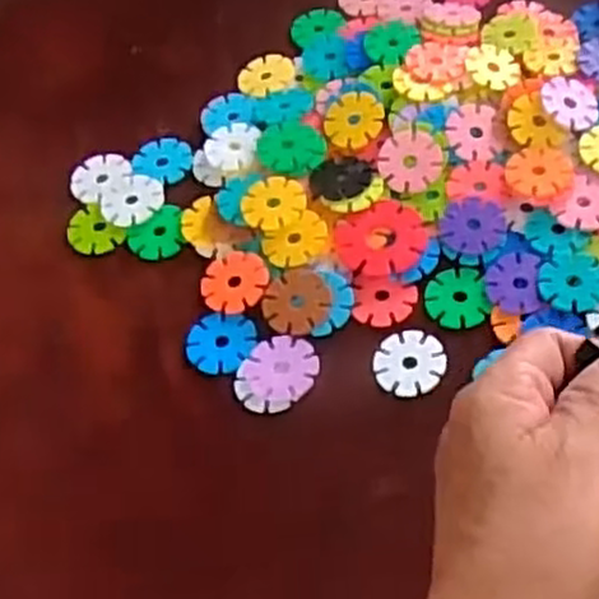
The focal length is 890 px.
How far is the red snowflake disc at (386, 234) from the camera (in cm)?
42.2
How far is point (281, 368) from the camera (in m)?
0.39
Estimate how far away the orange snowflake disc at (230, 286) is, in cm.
42.0
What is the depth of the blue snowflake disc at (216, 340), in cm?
40.7
